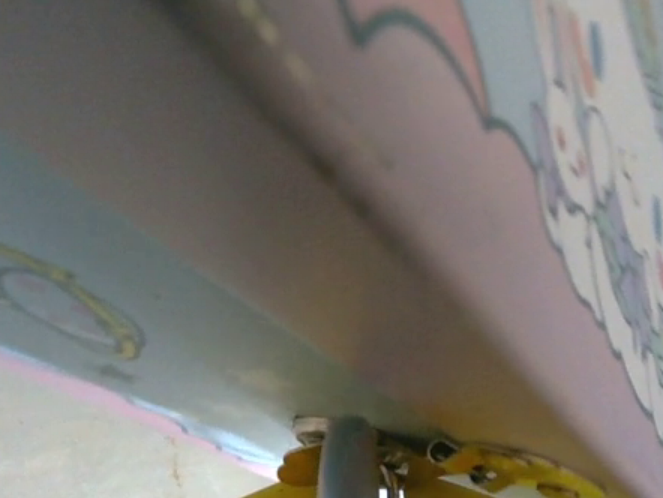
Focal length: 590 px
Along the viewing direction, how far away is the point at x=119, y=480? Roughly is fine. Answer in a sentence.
The point at x=119, y=480 sits about 0.14 metres away.

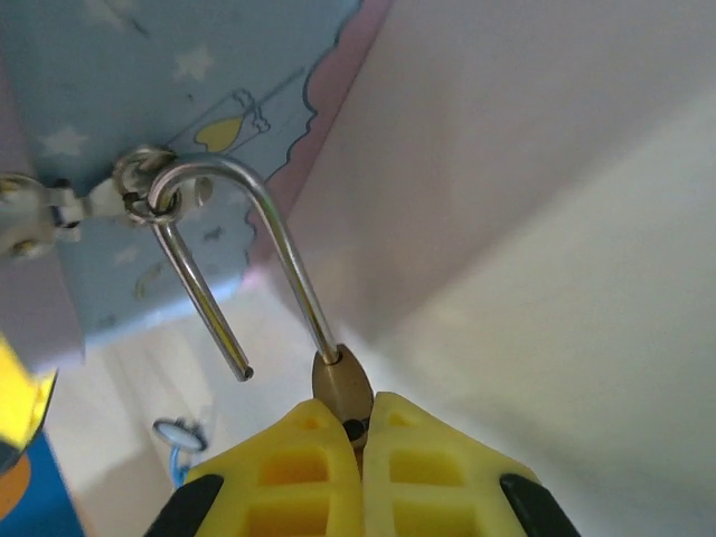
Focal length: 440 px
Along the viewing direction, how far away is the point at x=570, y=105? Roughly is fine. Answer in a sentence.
The point at x=570, y=105 sits about 0.06 metres away.

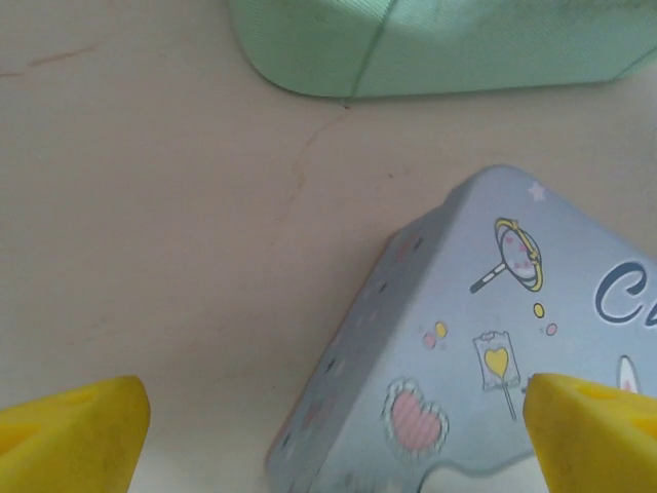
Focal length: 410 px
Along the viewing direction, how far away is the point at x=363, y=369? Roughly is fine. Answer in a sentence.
The point at x=363, y=369 sits about 0.11 metres away.

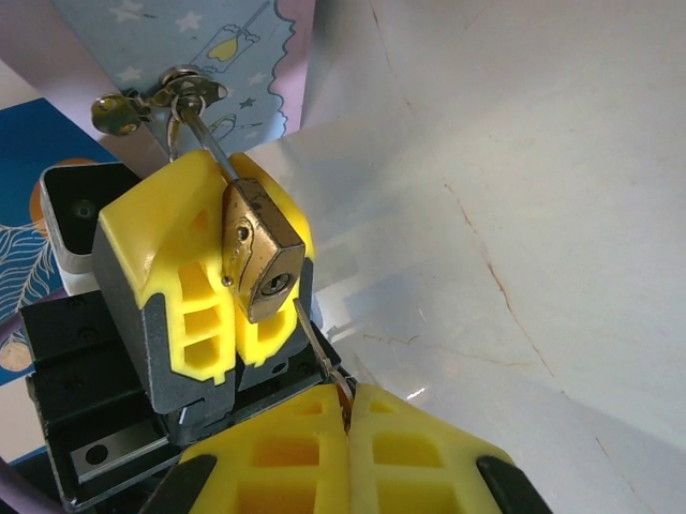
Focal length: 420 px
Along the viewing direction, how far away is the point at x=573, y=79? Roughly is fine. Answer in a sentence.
The point at x=573, y=79 sits about 0.07 metres away.

